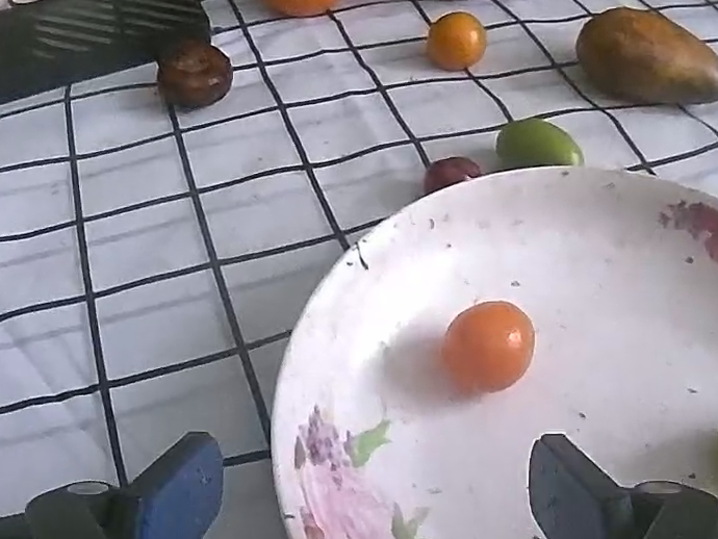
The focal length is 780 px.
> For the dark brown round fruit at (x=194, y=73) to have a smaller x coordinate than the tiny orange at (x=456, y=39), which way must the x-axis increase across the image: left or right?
right
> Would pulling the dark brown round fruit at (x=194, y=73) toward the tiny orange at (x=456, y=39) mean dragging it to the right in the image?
yes
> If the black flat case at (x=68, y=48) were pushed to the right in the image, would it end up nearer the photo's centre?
yes
